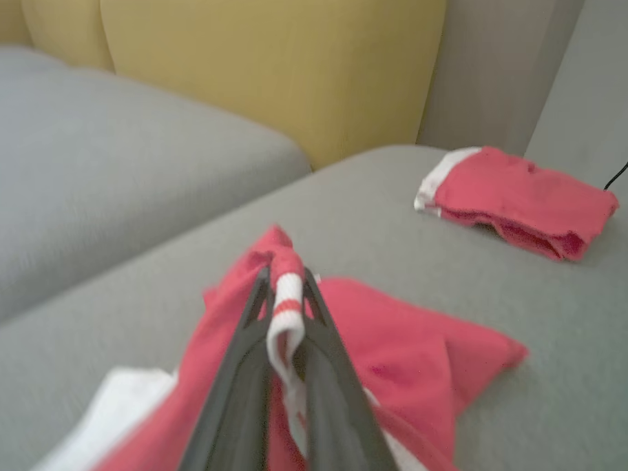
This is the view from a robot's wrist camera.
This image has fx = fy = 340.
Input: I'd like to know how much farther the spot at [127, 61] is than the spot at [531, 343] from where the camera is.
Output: Approximately 87.3 cm
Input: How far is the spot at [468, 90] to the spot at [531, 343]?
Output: Approximately 66.1 cm
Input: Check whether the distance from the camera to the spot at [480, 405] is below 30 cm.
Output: Yes
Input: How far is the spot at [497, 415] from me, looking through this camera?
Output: Approximately 18.6 cm
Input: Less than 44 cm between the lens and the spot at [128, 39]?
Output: No
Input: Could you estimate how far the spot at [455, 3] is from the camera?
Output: Approximately 69.2 cm
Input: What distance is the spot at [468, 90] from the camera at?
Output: Approximately 74.2 cm
